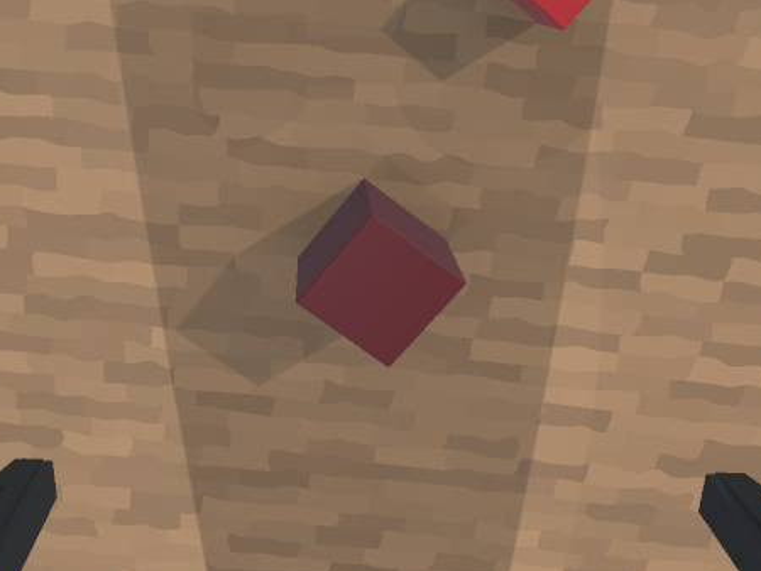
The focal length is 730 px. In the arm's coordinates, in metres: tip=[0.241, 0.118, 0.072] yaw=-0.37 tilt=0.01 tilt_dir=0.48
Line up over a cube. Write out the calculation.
Cube: at (377, 274)
Going straight down, the gripper lands at: (348, 260)
Error right in the image ≈ 0.009 m
Error up in the image ≈ -0.004 m
Image right, in the arm's axes = (cos(yaw), sin(yaw)) = (cos(-0.37), sin(-0.37)) = (0.932, -0.362)
Image up, in the arm's axes = (-sin(yaw), cos(yaw)) = (0.362, 0.932)
Move = error right × image right + error up × image up = 0.009 × (0.932, -0.362) + (-0.004) × (0.362, 0.932) = (0.007, -0.007) m
Goal = tip + move = (0.241, 0.118) + (0.007, -0.007) = (0.248, 0.111) m
Length of the move = √(0.007² + (-0.007)²) = 0.010 m
Lined up to begin with (within 0.02 m)? 0.010 < 0.02, so yes
